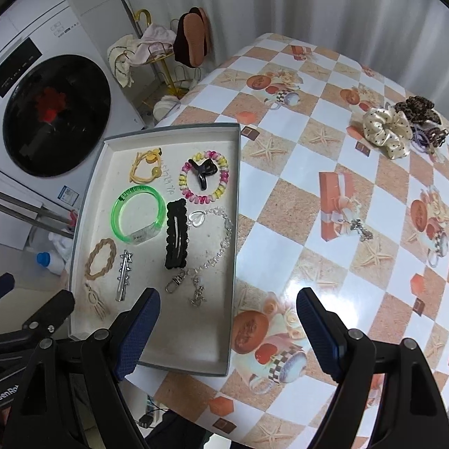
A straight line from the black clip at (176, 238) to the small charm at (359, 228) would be 227 mm long.
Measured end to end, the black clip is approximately 81 mm.
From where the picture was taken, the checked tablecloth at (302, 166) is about 262 mm away.
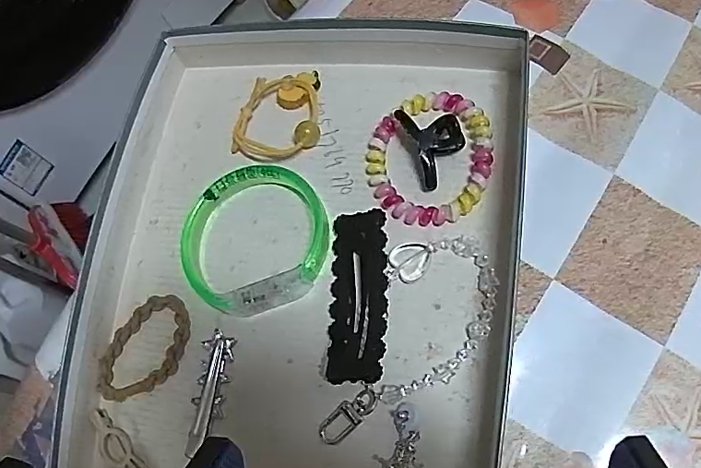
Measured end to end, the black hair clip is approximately 81 mm.
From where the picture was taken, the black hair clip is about 259 mm away.
